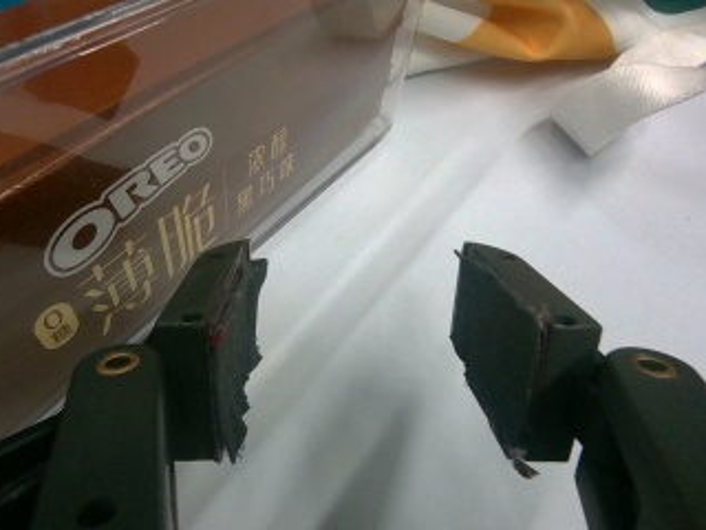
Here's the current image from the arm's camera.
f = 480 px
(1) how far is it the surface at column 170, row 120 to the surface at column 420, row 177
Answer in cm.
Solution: 10
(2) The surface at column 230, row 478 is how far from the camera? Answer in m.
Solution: 0.10
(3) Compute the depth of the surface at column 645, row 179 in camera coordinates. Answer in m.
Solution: 0.19
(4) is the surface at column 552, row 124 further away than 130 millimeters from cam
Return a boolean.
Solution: true
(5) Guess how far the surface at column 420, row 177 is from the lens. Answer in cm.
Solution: 17
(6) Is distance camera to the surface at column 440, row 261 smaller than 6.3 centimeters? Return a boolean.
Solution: false
